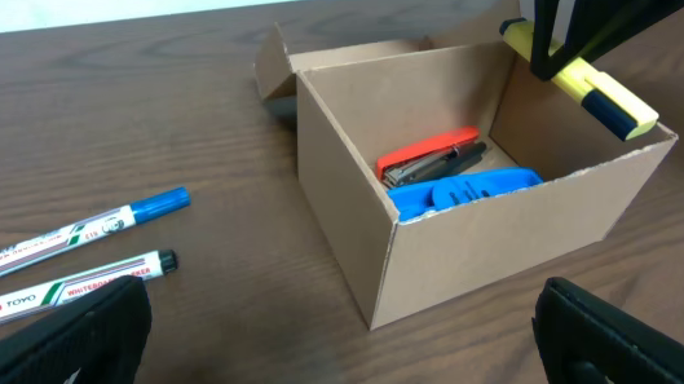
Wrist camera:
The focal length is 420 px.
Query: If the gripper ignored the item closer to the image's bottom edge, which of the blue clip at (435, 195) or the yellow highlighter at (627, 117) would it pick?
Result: the yellow highlighter
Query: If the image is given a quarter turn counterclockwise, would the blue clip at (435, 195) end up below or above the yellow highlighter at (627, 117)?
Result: below
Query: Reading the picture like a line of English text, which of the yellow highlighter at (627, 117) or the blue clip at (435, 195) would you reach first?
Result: the blue clip
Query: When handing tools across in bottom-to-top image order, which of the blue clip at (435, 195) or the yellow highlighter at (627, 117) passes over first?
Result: the blue clip
